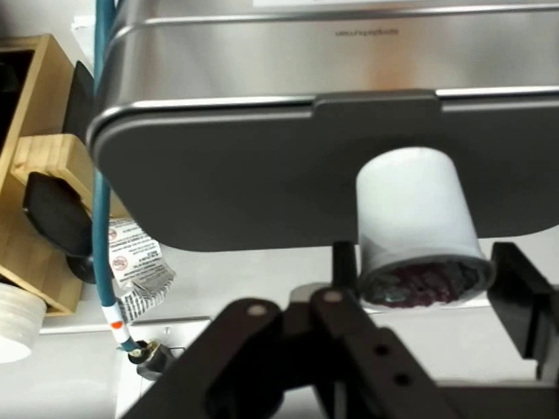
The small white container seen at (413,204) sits 156 millimetres from the camera.
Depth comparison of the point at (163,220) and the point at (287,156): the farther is the point at (163,220).
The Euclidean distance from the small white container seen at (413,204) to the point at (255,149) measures 77 millimetres.
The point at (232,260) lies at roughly 455 millimetres from the camera.
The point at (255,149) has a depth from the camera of 208 millimetres.
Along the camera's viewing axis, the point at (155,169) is 219 millimetres out.
